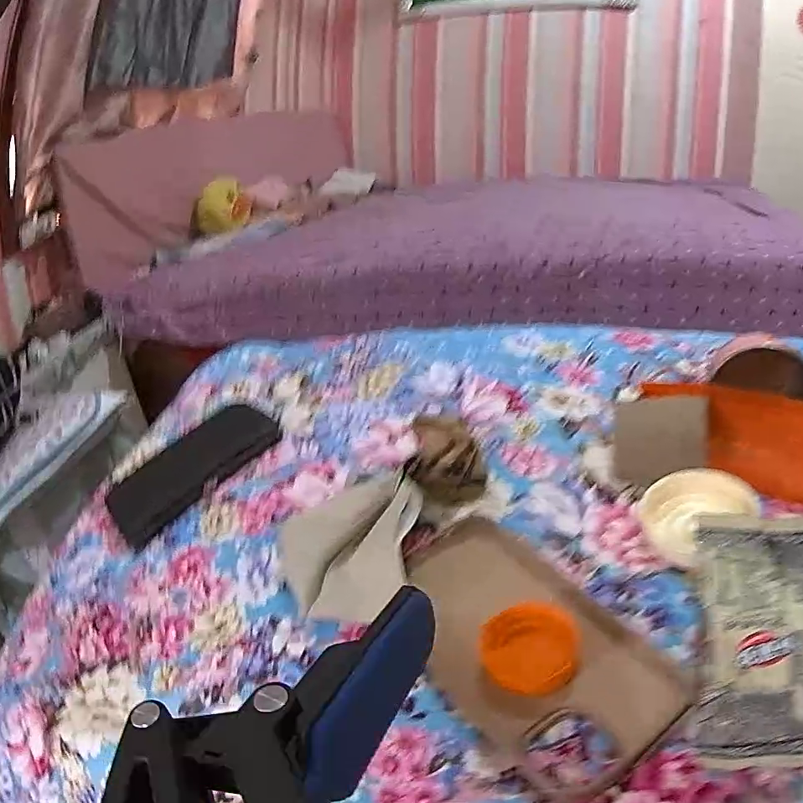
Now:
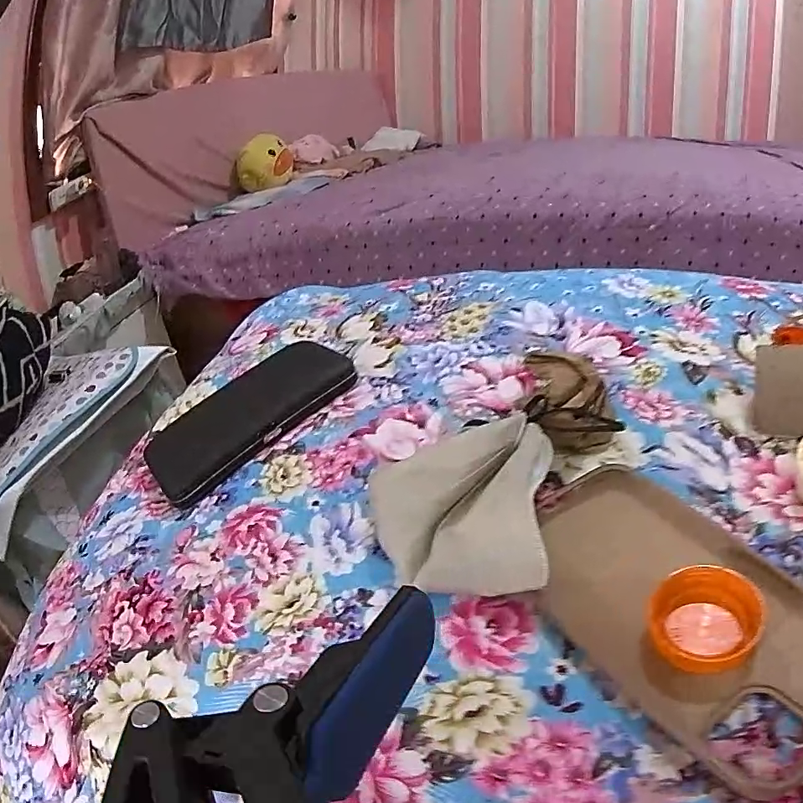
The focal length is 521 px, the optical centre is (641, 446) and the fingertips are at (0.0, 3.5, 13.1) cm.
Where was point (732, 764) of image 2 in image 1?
[543, 772]
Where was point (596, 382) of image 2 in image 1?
[466, 443]
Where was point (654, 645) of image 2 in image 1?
[486, 669]
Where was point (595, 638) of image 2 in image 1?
[443, 660]
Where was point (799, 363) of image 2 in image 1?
[652, 416]
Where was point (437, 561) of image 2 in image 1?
[326, 595]
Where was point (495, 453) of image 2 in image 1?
[375, 505]
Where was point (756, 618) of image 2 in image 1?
[573, 649]
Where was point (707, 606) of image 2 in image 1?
[530, 637]
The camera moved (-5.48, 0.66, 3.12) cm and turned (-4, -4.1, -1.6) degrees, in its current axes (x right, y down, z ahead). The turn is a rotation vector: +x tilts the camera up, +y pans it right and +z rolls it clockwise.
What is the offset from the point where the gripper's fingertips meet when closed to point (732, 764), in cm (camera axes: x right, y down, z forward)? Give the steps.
Match in image 1: (543, 772)
Lens distortion: too large to triangulate
Estimated depth ≈ 13.7 cm
Right of the camera ≈ 2.8 cm
Down from the camera ≈ 9.8 cm
Offset = (right, down, depth) - fingertips = (2.8, 9.8, 13.7) - (0.0, 3.5, 13.1) = (2.8, 6.3, 0.6) cm
Is that point where the fingertips would close? no
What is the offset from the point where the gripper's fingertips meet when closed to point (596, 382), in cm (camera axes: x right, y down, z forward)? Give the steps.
Match in image 1: (466, 443)
Lens distortion: too large to triangulate
Estimated depth ≈ 25.1 cm
Right of the camera = (x - centre x) × depth / focal length = (596 - 641) × 25.1 / 521 = -2.2 cm
Down from the camera = (y - centre y) × depth / focal length = (382 - 446) × 25.1 / 521 = -3.1 cm
Offset = (right, down, depth) - fingertips = (-2.2, -3.1, 25.1) - (0.0, 3.5, 13.1) = (-2.2, -6.6, 12.0) cm
Is that point where the fingertips would close? no
